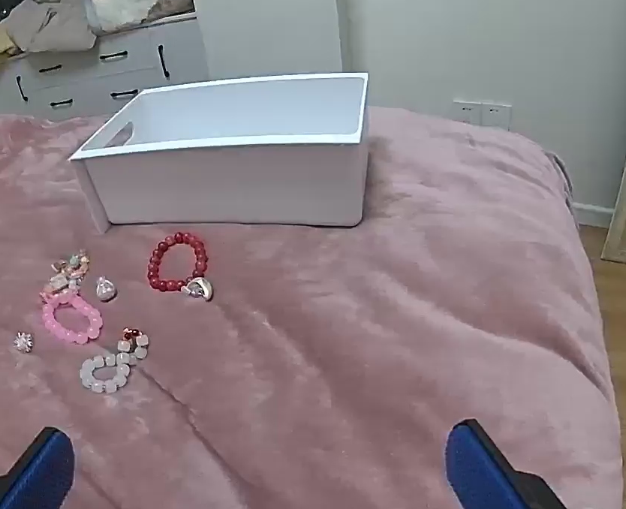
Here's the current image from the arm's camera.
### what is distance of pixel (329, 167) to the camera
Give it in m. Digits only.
0.396

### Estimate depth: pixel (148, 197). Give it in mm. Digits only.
451

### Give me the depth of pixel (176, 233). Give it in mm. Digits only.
451

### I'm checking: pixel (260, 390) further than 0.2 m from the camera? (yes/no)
Yes.

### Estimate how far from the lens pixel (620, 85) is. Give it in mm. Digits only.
1048

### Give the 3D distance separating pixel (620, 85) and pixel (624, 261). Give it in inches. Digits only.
20.6

